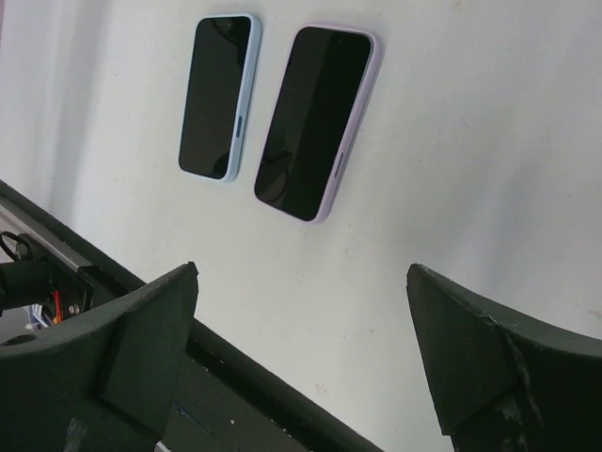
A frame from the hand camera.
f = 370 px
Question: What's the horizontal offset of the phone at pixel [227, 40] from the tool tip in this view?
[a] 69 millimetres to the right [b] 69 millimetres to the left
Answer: b

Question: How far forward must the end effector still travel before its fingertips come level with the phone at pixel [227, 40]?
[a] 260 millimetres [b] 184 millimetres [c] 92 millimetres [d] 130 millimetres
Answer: a

